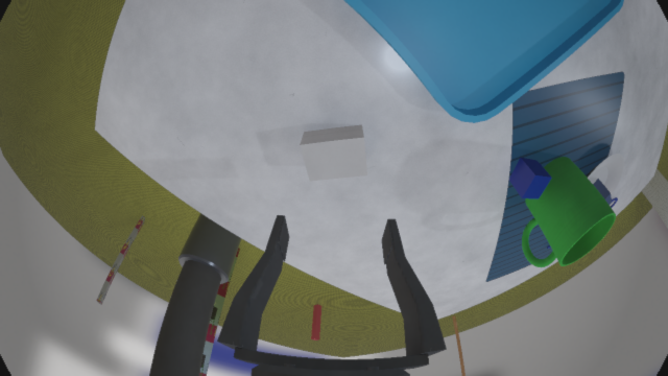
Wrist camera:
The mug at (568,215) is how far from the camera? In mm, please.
142 mm.

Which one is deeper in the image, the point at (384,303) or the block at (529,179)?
The point at (384,303).

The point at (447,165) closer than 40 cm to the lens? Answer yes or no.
Yes.

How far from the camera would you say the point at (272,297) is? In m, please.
2.052 m.

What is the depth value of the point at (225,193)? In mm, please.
226 mm.

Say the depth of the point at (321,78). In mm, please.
150 mm.

